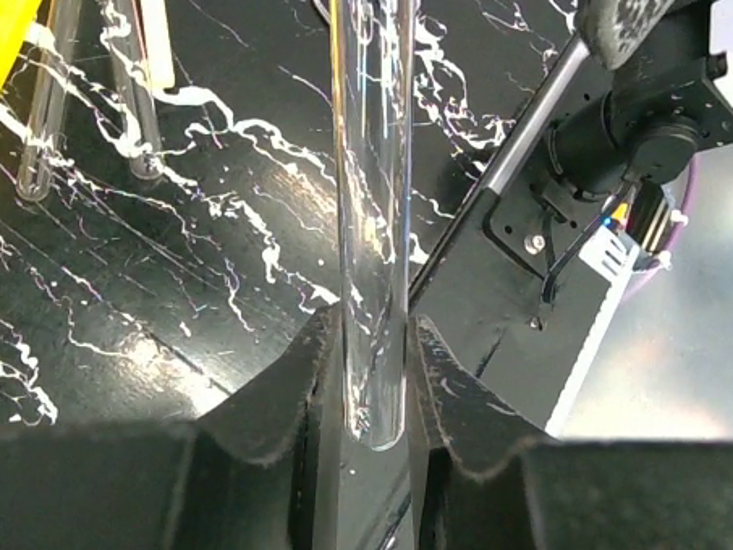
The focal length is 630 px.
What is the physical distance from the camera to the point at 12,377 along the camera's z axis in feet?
1.009

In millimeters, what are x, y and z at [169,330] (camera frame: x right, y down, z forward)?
(-104, 29, 338)

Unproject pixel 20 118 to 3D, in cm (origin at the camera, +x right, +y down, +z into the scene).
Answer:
(-18.2, -8.2, 33.1)

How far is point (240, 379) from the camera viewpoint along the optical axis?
347 mm

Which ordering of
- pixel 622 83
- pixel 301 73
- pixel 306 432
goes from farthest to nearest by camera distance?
pixel 301 73, pixel 622 83, pixel 306 432

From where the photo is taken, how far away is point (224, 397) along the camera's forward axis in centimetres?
34.2

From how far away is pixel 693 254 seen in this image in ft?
1.613

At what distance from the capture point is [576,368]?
1.404 ft

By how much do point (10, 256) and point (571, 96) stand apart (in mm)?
387

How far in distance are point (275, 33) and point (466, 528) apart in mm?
385

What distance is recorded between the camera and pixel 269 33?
395 mm

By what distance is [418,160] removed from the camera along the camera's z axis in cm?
41.7

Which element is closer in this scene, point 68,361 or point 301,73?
point 68,361

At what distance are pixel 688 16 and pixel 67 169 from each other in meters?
0.347

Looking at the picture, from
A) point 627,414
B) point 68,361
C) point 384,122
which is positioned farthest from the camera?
point 627,414

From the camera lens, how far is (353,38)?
0.109 m

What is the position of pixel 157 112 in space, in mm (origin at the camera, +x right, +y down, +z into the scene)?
(-119, -93, 359)

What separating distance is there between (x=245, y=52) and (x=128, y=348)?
190 mm

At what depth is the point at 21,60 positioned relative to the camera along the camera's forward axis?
33.8 cm

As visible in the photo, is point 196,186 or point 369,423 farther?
point 196,186

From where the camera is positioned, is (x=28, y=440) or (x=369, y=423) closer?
(x=28, y=440)

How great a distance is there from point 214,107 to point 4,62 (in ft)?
0.358

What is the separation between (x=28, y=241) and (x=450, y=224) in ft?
0.809
